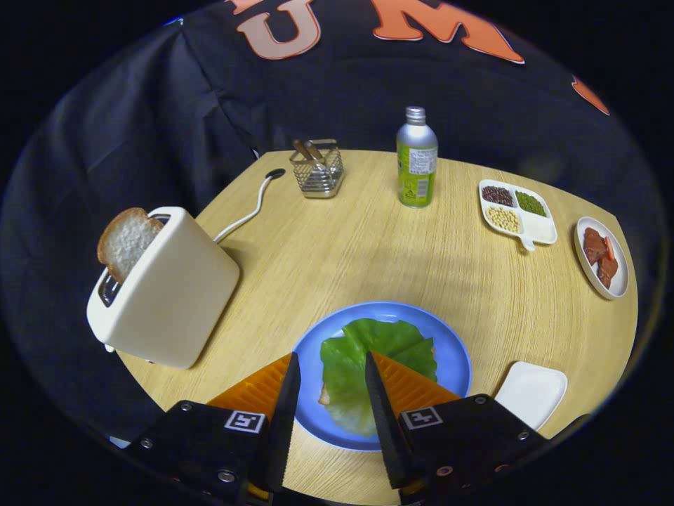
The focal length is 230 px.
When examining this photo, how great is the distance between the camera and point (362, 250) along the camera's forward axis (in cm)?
35.8

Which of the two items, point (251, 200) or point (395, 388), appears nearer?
point (395, 388)

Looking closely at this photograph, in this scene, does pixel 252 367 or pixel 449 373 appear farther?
pixel 252 367

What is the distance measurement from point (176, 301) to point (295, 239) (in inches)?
9.10

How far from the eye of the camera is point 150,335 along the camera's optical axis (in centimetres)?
19.0

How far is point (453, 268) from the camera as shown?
305 millimetres

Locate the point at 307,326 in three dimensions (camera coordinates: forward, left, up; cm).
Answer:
(29.0, 3.8, -11.2)

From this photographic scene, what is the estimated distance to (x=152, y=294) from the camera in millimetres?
196

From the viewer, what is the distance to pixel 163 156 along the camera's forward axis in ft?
2.086

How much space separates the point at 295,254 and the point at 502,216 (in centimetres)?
37.3

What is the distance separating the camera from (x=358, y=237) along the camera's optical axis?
0.377 metres

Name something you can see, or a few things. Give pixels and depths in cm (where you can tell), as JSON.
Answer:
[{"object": "wire holder", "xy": [316, 169]}, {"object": "cream toaster", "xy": [170, 295], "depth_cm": 22.1}, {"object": "small white square tray", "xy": [531, 392]}, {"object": "green lettuce leaf", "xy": [349, 367], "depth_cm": 21.8}, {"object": "silver cap", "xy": [415, 115], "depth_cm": 25.6}, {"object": "blue plate", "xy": [454, 358], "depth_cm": 20.3}]

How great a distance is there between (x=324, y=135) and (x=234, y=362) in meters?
0.811

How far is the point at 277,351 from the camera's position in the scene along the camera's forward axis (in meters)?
0.271

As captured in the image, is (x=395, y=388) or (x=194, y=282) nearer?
(x=395, y=388)

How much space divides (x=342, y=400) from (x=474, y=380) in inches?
6.32

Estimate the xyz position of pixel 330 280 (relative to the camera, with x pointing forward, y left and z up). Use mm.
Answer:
(333, 10, -45)

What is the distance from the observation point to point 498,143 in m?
0.417
